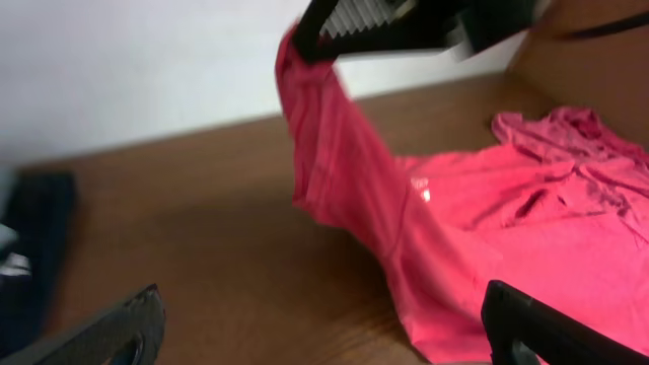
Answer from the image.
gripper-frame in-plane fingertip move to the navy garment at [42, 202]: 0.31 m left, then 0.11 m down
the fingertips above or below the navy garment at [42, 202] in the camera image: below
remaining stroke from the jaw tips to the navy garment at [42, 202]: 0.24 m
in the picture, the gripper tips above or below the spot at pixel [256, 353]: above
